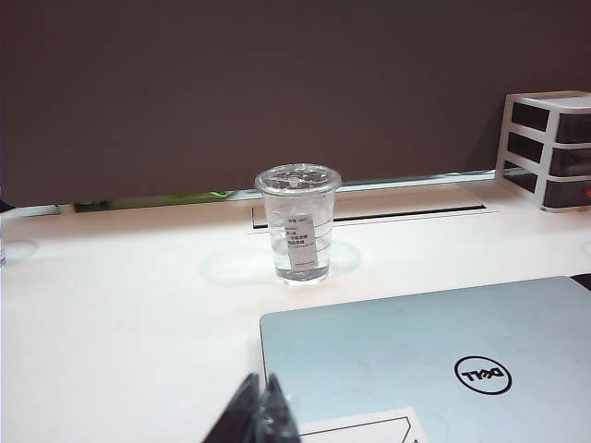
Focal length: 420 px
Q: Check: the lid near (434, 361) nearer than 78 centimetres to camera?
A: Yes
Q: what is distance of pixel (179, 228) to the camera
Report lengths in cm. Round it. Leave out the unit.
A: 64
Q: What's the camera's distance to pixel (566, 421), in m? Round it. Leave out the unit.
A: 0.27
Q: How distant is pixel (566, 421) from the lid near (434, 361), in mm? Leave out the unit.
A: 91
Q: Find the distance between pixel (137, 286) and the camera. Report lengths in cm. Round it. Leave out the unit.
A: 49
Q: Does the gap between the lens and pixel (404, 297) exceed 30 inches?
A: No
